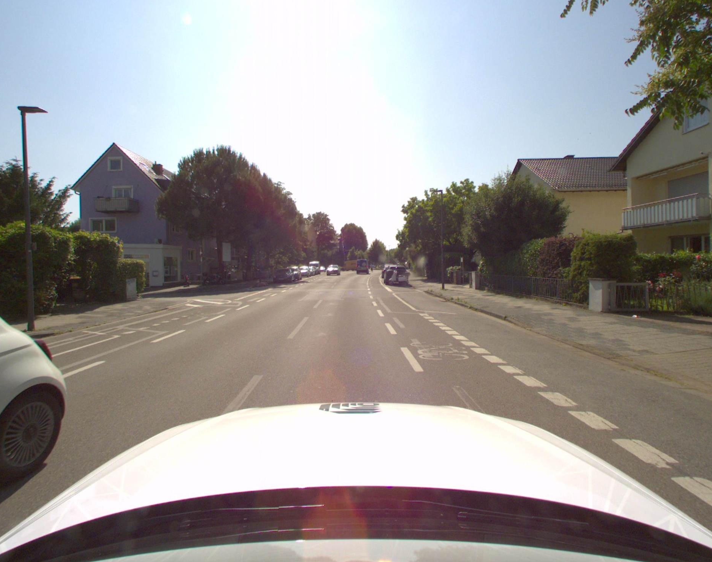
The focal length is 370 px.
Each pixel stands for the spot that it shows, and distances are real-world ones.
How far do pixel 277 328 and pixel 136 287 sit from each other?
42.2ft

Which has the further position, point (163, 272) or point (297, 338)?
point (163, 272)

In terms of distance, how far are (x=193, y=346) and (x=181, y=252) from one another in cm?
3289

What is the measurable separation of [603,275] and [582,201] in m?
19.0

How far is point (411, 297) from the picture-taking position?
1763 centimetres

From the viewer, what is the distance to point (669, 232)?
62.4 ft

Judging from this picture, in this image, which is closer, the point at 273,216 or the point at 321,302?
the point at 321,302

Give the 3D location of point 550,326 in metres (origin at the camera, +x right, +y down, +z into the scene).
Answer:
(4.81, 1.09, 9.37)

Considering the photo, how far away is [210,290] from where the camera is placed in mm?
25178

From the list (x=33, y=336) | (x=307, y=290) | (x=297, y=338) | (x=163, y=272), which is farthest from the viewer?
(x=163, y=272)

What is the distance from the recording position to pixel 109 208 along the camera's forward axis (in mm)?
30974

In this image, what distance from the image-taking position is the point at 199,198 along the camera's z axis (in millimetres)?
29909

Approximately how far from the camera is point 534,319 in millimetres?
10236

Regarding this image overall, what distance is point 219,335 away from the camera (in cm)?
801

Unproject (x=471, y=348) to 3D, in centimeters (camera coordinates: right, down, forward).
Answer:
(203, 117, 664)

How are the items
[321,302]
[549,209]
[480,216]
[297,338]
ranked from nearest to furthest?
[297,338] → [321,302] → [549,209] → [480,216]

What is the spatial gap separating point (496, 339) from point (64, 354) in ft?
22.8

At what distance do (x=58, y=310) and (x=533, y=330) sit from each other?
9035 millimetres

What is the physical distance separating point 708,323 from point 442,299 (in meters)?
9.53

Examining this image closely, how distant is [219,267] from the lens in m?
35.4

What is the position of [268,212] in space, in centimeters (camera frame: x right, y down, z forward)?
(-864, -666, 3541)

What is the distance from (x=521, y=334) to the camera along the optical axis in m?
8.35

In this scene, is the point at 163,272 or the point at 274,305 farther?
the point at 163,272
